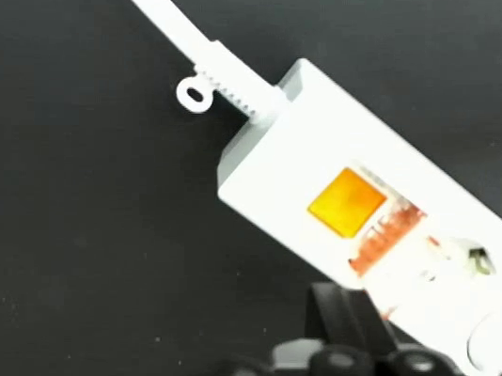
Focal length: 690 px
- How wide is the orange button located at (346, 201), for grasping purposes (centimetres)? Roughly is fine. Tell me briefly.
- Just about 2 cm.
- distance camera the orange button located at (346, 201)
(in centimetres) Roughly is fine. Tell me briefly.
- Depth: 24 cm.
